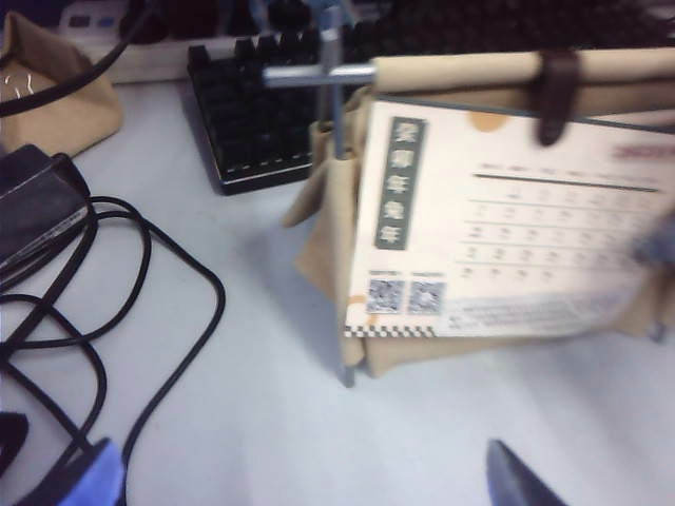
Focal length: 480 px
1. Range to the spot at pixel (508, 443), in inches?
around 9.6 inches
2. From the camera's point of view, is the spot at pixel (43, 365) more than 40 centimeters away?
no
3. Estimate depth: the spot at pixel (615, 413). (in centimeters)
around 25.6 centimeters
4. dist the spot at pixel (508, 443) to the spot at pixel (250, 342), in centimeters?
around 14.7 centimeters
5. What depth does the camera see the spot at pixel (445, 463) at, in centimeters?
around 23.6 centimeters
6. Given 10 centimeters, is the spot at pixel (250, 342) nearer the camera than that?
no
